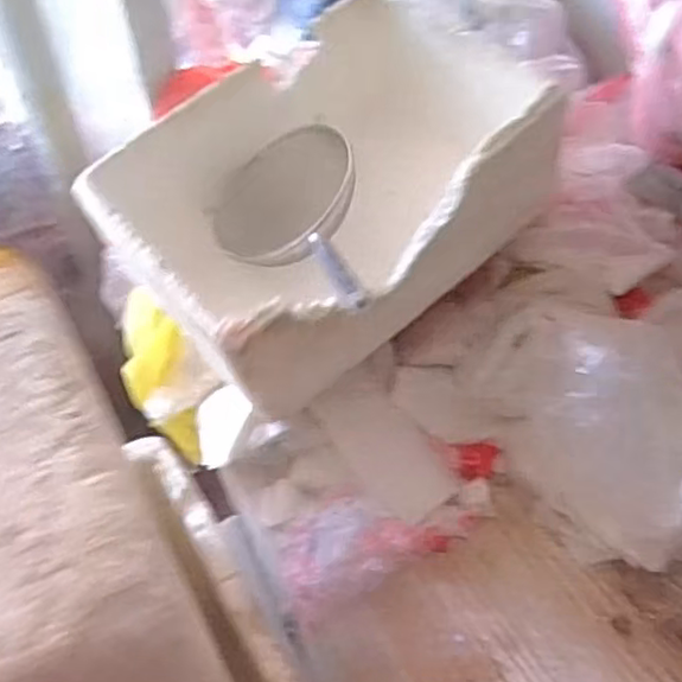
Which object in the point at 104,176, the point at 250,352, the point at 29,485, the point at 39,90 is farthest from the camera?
the point at 39,90

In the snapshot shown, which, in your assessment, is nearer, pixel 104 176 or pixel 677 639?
pixel 677 639

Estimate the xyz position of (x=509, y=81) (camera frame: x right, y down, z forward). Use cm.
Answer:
(21.3, -32.8, 98.4)

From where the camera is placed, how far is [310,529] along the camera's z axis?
3.023ft

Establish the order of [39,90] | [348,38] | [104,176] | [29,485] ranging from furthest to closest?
1. [39,90]
2. [348,38]
3. [104,176]
4. [29,485]

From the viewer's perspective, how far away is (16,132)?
1201 mm

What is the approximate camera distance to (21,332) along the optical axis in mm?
463

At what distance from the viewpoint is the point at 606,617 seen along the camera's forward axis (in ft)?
2.805

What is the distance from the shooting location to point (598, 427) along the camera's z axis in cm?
83.1

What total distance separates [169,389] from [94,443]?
643 millimetres

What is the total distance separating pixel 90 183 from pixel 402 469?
1.677 ft

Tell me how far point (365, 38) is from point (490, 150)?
0.986 ft

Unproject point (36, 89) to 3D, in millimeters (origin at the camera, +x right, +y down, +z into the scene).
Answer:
(-463, -382, 1184)

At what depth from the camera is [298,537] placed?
3.020 feet

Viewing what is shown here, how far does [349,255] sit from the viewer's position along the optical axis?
1061 mm

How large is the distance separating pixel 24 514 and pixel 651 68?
0.993 metres

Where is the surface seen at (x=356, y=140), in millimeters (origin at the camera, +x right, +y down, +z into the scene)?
(21, -276, 1072)

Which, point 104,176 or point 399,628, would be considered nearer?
point 399,628

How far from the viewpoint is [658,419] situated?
0.826 meters

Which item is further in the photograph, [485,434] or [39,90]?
[39,90]

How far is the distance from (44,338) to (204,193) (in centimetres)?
58.9

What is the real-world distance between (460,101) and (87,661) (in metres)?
0.855

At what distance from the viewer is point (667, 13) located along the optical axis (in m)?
1.026
